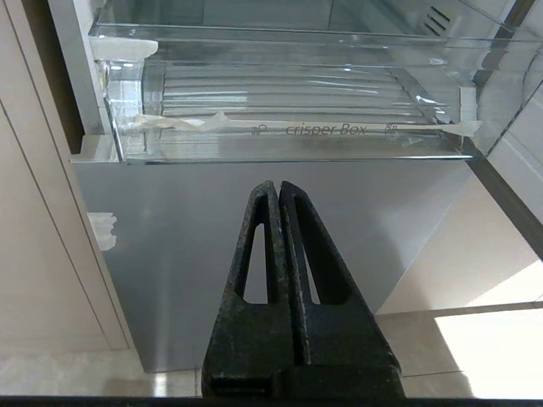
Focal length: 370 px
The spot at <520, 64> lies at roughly 15.9 in from the camera.
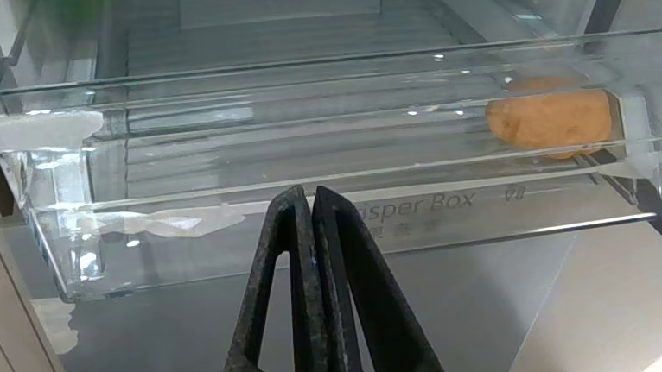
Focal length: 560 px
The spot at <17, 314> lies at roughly 26.3 in from the camera.
